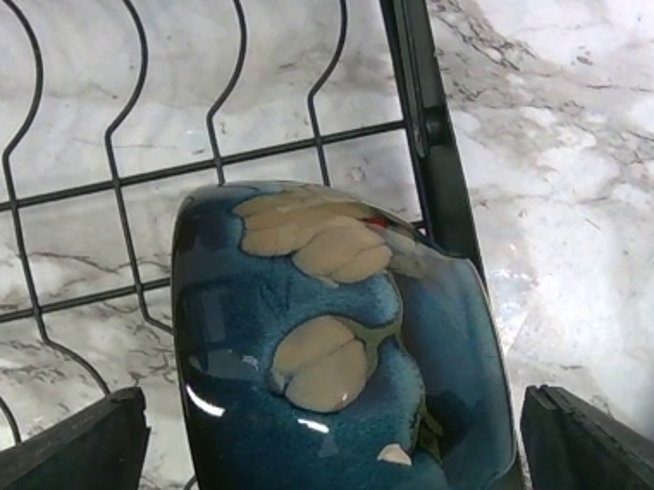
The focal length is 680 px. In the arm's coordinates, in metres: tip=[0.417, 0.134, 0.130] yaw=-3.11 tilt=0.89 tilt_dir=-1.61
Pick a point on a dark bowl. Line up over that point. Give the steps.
Dark bowl: at (346, 392)
Going straight down, the gripper lands at: (338, 404)
Gap right in the image ≈ 0.001 m
Gap up in the image ≈ 0.004 m
Image right, in the arm's axes = (cos(yaw), sin(yaw)) = (cos(-3.11), sin(-3.11)) = (-1.000, -0.032)
Image up, in the arm's axes = (-sin(yaw), cos(yaw)) = (0.032, -1.000)
Move = gap right · image right + gap up · image up = 0.001 · (-1.000, -0.032) + 0.004 · (0.032, -1.000) = (-0.001, -0.004) m
New position = tip + move = (0.417, 0.134) + (-0.001, -0.004) = (0.416, 0.130) m
Length of the move = √((-0.001)² + (-0.004)²) = 0.004 m
Lined up before the move (within 0.02 m)? 0.004 < 0.02, so yes
